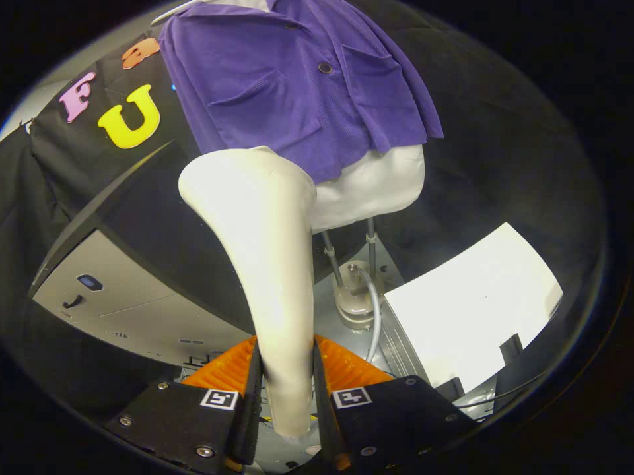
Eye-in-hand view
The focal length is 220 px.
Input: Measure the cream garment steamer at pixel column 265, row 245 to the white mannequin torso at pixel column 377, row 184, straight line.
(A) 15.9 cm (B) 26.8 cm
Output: B
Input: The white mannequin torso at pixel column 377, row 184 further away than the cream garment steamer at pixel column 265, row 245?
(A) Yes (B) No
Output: A
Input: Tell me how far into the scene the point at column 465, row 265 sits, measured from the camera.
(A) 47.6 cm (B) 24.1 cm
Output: A
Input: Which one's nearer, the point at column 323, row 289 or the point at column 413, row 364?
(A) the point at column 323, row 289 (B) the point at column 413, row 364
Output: B
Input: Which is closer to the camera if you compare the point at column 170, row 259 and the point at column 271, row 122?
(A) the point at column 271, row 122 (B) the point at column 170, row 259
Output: B
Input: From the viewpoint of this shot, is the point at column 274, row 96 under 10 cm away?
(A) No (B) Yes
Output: A
